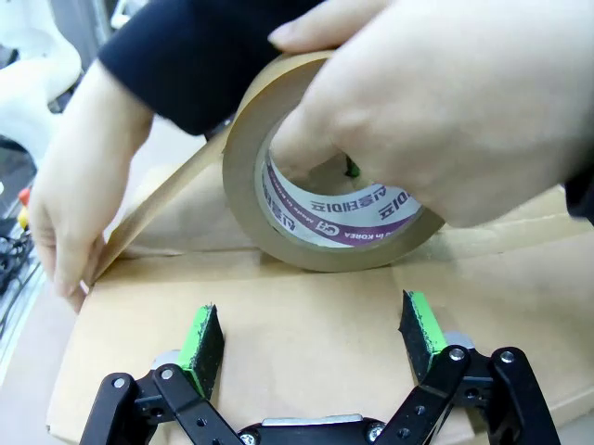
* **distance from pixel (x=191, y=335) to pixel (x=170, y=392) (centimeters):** 3.1
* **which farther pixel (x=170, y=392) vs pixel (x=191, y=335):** pixel (x=191, y=335)
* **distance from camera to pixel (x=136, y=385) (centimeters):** 9.6
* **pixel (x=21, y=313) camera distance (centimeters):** 48.5
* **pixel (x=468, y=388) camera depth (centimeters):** 8.7
